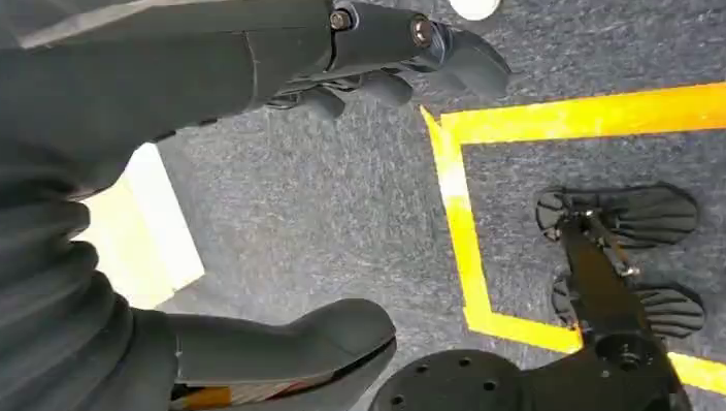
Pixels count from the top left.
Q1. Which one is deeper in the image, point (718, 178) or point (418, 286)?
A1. Point (418, 286).

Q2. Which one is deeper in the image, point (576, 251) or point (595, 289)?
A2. Point (576, 251).

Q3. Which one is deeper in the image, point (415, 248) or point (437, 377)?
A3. Point (415, 248).

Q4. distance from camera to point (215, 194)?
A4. 1.543 metres.

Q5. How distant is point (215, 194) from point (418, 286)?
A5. 0.824 metres.

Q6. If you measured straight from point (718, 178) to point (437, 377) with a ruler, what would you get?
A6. 0.518 metres.

